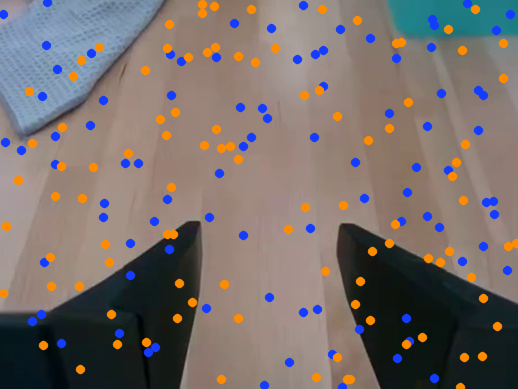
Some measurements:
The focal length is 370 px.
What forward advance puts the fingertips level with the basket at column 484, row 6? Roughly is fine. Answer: 301 mm.
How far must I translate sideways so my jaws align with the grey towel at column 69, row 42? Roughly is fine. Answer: 194 mm to the left.
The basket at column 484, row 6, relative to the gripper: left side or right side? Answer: Right.
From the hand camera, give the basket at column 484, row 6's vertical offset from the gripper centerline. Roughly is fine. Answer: 93 mm up.
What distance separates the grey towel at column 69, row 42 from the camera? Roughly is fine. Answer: 416 mm.
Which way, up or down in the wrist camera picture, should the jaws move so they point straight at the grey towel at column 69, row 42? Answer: Up.
